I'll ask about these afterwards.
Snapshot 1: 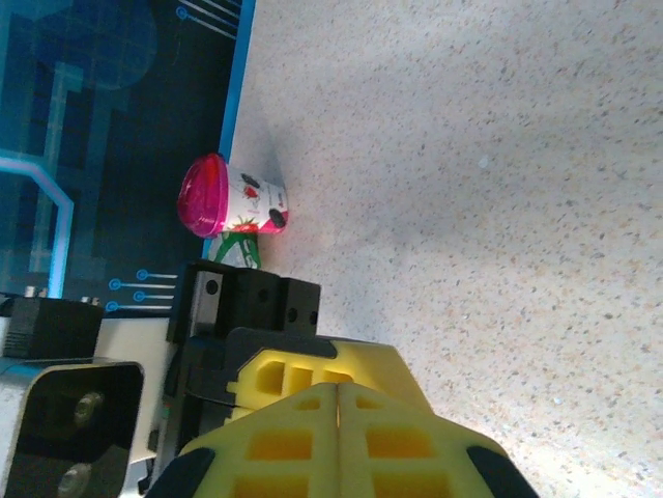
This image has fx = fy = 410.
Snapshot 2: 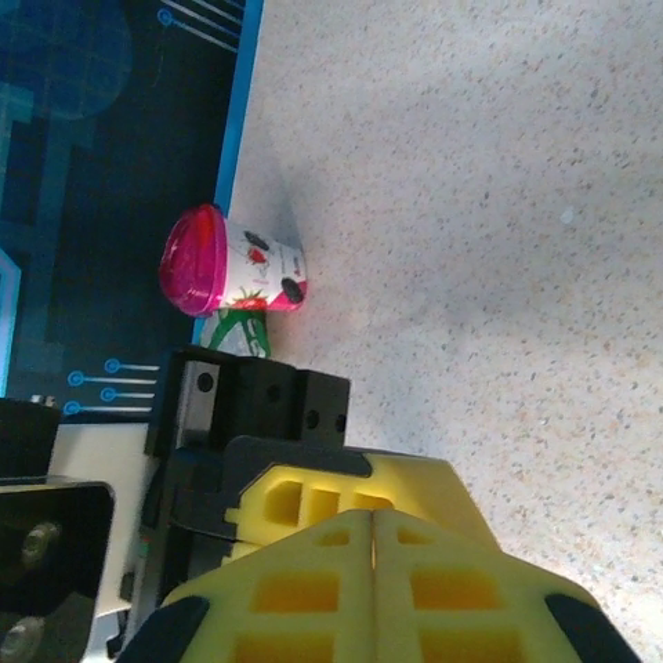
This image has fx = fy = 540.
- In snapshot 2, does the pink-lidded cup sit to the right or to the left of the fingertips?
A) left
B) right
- A
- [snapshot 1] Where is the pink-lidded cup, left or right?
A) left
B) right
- A
